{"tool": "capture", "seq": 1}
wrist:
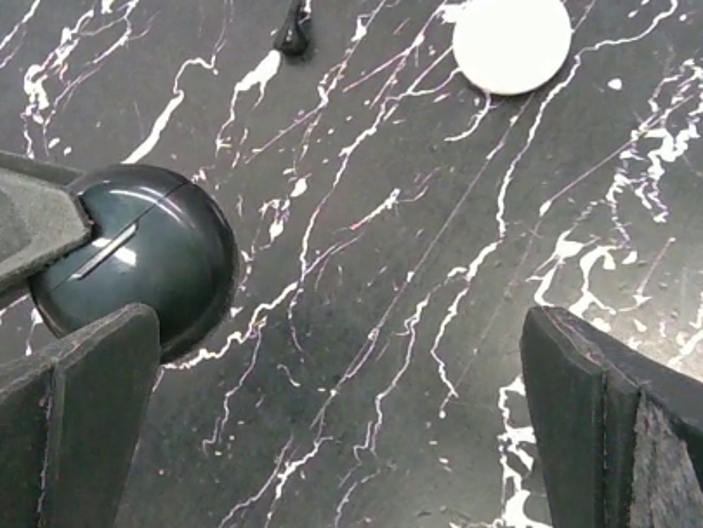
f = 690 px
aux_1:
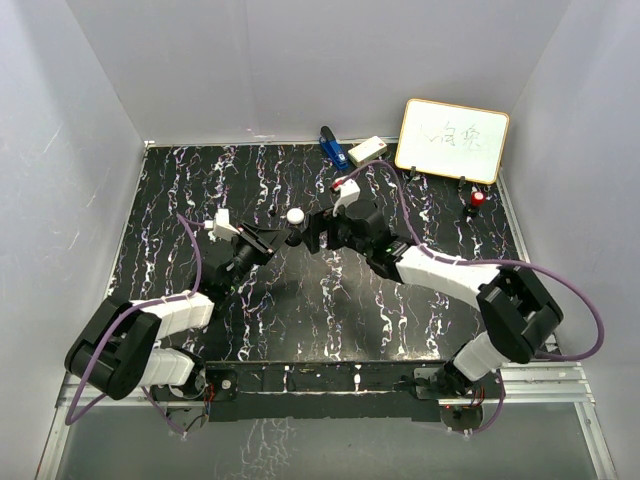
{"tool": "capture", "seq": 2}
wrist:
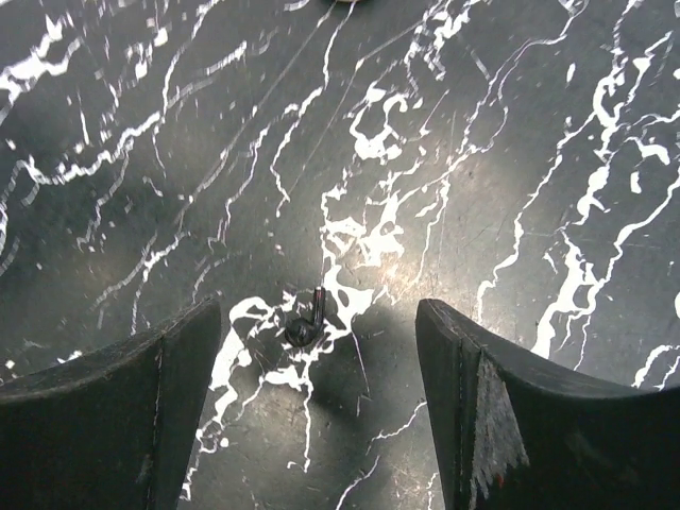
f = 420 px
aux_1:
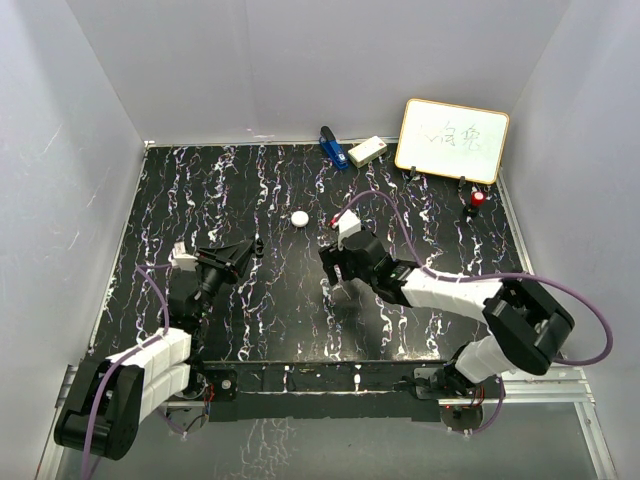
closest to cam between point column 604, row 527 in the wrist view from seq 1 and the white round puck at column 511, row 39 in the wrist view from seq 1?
point column 604, row 527 in the wrist view from seq 1
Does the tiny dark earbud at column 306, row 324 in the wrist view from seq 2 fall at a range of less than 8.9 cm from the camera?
no
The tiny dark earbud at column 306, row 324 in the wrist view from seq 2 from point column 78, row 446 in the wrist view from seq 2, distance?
15.2 cm
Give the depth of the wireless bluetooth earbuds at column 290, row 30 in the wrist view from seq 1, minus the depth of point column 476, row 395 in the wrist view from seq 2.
24.2 cm
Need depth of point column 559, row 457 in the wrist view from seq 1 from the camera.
12.2 cm
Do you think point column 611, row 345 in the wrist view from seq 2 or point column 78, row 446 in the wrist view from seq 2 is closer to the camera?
point column 78, row 446 in the wrist view from seq 2
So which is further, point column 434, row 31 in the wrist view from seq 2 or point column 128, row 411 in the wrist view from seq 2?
point column 434, row 31 in the wrist view from seq 2
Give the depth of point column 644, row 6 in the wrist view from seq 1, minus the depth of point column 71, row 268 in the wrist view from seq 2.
6.4 cm
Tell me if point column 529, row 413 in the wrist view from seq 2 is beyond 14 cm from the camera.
no
